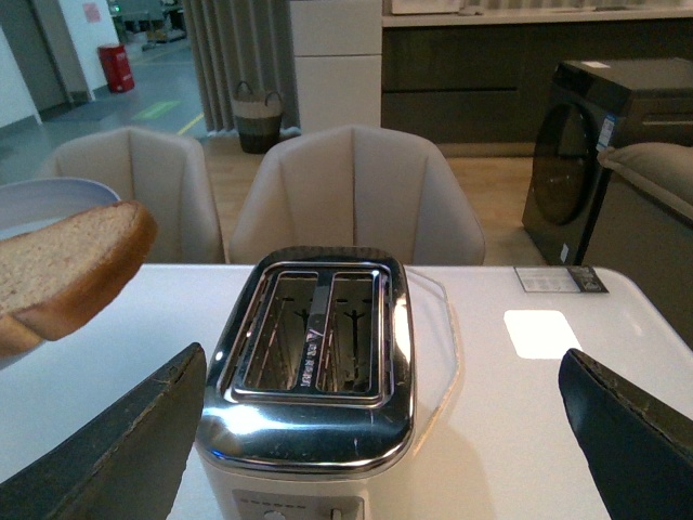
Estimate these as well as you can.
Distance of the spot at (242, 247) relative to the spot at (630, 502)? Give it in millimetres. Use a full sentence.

As the crow flies, the spot at (630, 502) to the spot at (242, 247) is 781 millimetres.

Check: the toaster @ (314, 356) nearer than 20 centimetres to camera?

No.

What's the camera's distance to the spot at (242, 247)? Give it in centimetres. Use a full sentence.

The camera is separated from the spot at (242, 247) by 81.5 centimetres.

